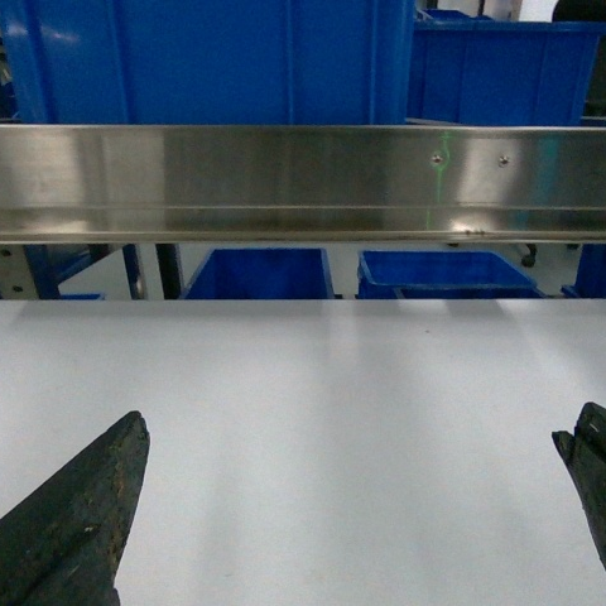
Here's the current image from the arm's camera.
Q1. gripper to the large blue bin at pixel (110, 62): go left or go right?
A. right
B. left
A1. B.

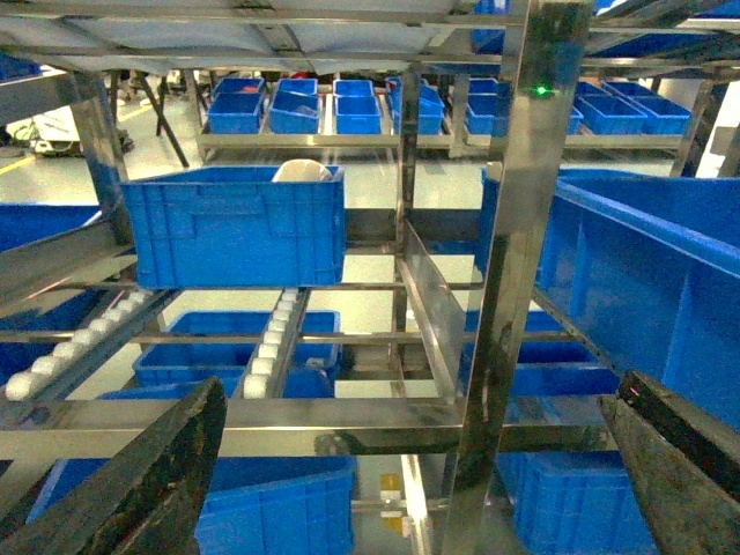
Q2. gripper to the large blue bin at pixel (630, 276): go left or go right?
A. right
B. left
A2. A.

